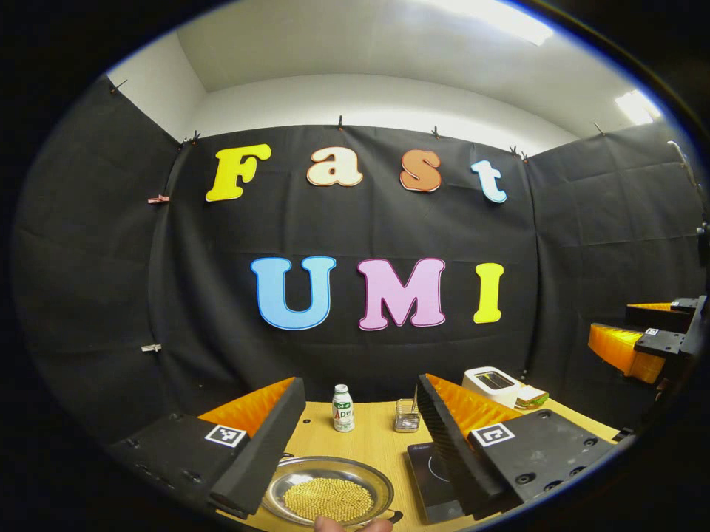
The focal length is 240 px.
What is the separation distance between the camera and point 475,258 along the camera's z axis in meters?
0.901

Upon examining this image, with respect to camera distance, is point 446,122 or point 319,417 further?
point 446,122

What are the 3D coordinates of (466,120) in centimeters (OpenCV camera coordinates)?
(66.5, -100.6, 105.3)

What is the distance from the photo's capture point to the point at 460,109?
1076 millimetres

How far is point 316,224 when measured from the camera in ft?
2.941

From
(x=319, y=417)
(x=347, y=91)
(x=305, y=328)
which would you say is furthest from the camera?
(x=347, y=91)

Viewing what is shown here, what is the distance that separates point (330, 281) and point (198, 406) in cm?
90.0

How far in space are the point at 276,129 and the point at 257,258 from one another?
728 mm

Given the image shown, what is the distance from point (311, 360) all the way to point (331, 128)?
46.04 inches

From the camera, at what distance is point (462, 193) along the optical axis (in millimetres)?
941

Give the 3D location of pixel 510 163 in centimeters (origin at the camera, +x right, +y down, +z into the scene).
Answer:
(84.4, -64.1, 97.2)

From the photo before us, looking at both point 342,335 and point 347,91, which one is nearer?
point 342,335

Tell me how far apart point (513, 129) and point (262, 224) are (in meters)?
1.684

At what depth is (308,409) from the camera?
0.697 m

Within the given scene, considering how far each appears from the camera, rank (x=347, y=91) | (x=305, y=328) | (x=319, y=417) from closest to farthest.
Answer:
(x=319, y=417) → (x=305, y=328) → (x=347, y=91)

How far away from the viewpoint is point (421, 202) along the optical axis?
0.927 metres

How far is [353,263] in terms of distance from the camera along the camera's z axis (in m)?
0.887

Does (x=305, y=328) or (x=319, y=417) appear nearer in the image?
(x=319, y=417)

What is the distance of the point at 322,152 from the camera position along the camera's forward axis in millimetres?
926

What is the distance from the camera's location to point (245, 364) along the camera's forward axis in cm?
81.0

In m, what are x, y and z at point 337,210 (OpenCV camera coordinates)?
(-0.069, -0.250, 0.907)

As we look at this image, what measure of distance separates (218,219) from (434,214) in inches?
35.92

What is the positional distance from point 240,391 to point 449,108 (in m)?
2.035
